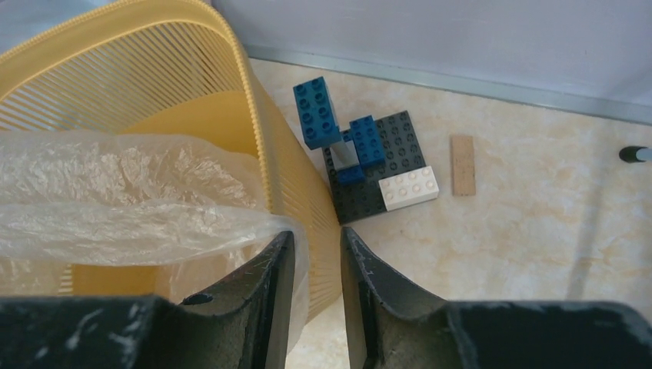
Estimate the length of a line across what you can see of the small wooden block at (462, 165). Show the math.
Physical size: about 7.9 cm
Edge pixels: (462, 135), (464, 196)
Apparent size = sqrt((464 - 462)^2 + (196 - 135)^2) = 61 px
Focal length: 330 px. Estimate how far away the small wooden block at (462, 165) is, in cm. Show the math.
Depth = focal length * physical size / apparent size = 330 * 7.9 / 61 = 42.7 cm
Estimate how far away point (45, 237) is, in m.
0.179
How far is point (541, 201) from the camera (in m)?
0.394
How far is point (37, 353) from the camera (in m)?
0.030
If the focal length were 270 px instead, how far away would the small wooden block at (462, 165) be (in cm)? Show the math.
Depth = focal length * physical size / apparent size = 270 * 7.9 / 61 = 35.0 cm
